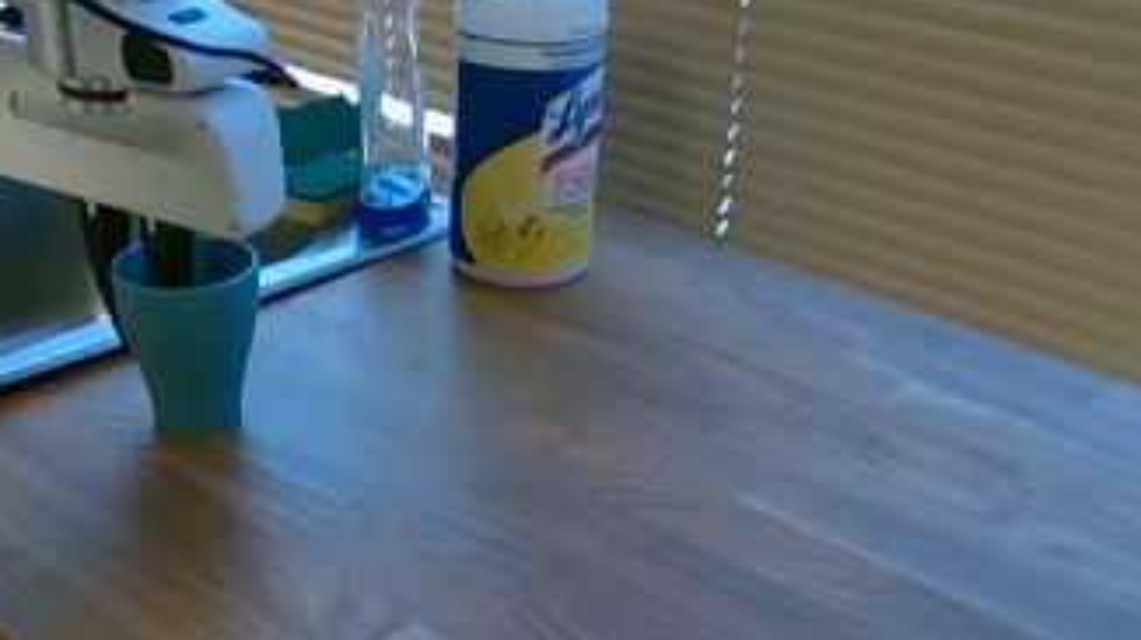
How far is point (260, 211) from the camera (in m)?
0.71
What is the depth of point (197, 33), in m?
0.68
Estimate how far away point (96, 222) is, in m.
0.78
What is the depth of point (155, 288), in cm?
77.5
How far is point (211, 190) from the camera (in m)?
0.70
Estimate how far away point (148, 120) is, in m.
0.71
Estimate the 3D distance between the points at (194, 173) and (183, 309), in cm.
10.5
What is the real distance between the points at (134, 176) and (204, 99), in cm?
7.9
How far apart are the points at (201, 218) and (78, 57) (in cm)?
9.8
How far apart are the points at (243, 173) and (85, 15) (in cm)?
10.6
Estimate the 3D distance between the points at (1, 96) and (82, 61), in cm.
10.7
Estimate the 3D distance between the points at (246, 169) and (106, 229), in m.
0.13
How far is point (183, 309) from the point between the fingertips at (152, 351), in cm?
4.4
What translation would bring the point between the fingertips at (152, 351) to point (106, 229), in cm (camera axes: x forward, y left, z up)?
-4.2, 1.8, 6.5
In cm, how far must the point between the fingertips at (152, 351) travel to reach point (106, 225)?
8.1
